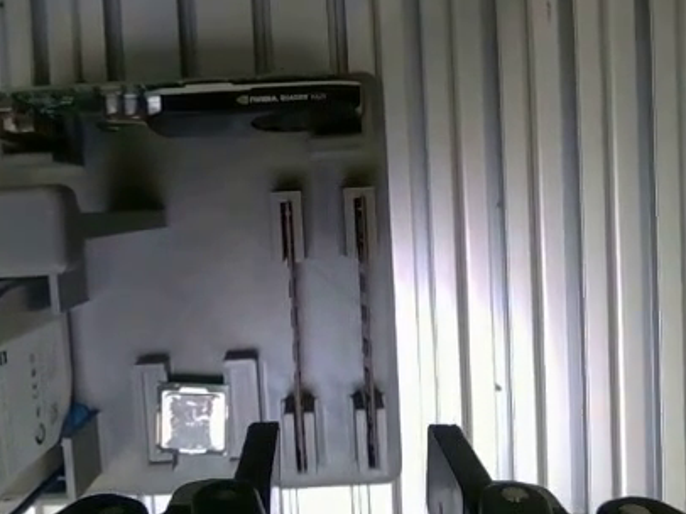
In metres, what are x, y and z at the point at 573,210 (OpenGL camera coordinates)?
(0.121, 0.025, -0.356)

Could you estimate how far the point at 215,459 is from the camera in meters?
0.349

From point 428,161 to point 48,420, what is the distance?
0.747 feet

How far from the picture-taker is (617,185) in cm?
35.5

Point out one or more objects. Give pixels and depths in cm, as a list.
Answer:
- processor chip (191, 420): 34.3 cm
- green expansion card (191, 103): 26.5 cm
- grey tray (225, 264): 34.6 cm

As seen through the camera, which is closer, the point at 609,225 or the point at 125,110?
the point at 125,110

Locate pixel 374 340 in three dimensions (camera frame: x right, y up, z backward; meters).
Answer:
(0.016, -0.044, -0.355)

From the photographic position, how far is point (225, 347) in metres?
0.350

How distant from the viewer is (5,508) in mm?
277

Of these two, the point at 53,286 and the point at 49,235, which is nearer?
the point at 49,235

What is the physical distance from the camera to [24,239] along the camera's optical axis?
206mm

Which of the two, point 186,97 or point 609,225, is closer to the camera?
point 186,97

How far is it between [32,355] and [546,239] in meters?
0.262

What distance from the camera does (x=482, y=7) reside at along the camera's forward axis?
0.343 m

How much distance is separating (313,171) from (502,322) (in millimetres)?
128

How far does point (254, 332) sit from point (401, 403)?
0.087m

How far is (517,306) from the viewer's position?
1.177 feet

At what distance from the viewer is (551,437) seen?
14.48 inches
